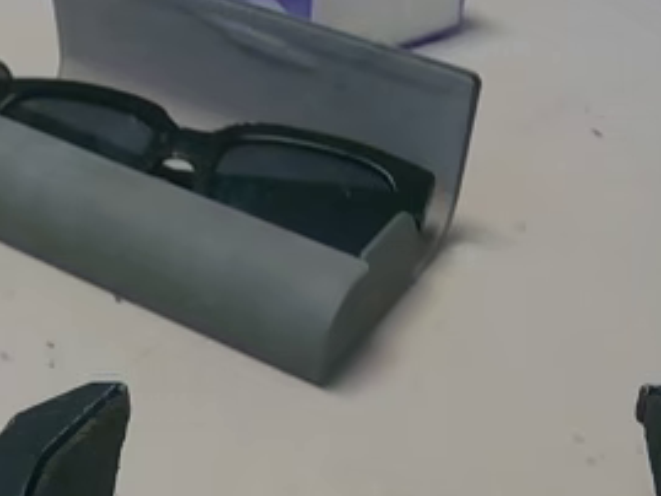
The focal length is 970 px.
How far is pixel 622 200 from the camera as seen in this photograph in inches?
13.26

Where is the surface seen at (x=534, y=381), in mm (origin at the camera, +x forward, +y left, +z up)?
(249, -52, -35)

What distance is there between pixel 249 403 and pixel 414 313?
60 mm

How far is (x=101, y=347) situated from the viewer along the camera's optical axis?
0.236 m

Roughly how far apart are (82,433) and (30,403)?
0.121 metres

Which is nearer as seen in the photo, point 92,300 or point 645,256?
point 92,300

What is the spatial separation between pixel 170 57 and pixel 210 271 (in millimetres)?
101

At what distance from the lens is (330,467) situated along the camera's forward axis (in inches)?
8.43

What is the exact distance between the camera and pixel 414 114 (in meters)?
0.281

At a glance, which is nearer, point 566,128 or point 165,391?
point 165,391

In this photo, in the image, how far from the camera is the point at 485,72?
413 millimetres

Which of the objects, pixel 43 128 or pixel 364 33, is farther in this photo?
pixel 364 33

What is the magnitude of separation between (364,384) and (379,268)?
0.030m

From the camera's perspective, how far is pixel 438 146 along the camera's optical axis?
0.284 meters

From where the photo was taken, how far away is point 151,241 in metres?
0.245

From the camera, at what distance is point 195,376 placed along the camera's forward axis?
0.763 feet

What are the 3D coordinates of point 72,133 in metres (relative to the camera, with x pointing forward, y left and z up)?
(0.280, 0.074, 0.033)

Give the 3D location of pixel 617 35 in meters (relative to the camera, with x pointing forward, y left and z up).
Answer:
(0.471, -0.135, 0.099)

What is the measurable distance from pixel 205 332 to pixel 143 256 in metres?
0.025

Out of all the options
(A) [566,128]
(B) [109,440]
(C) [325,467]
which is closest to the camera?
(B) [109,440]

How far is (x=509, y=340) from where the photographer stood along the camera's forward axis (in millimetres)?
262

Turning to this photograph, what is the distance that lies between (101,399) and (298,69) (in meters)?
0.194

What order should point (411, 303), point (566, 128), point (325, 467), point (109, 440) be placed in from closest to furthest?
point (109, 440), point (325, 467), point (411, 303), point (566, 128)
